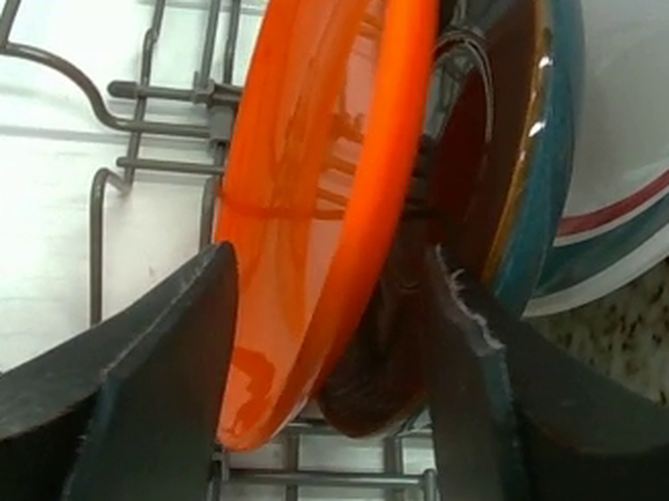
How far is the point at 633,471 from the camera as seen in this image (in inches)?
1.80

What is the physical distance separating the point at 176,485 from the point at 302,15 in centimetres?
12.9

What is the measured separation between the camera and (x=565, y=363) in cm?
9.1

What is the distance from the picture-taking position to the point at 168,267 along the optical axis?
0.26m

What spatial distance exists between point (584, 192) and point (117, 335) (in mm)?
131

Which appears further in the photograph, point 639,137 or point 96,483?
point 639,137

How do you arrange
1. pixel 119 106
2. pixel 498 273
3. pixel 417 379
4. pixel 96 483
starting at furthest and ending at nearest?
pixel 119 106
pixel 417 379
pixel 498 273
pixel 96 483

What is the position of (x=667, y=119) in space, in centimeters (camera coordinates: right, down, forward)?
(7.5, -2.9, 17.4)

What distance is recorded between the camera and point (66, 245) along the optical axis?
254mm

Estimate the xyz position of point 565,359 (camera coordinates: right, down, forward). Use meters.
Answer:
(0.027, 0.012, 0.093)

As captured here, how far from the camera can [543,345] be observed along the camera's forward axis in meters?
0.10

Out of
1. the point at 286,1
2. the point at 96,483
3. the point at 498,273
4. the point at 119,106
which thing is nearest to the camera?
the point at 96,483

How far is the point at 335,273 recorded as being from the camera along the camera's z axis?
0.13 metres

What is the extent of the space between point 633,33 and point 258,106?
102 mm

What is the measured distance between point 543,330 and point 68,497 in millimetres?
172

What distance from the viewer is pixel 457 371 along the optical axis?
106 millimetres

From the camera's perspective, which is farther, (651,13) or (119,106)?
(119,106)

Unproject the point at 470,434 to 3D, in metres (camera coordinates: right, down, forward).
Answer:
(0.016, 0.021, 0.094)

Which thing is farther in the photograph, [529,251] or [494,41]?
[494,41]

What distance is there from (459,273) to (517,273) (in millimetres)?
24

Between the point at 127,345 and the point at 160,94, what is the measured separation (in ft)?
0.65

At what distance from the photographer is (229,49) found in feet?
0.97

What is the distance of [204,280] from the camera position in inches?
4.92
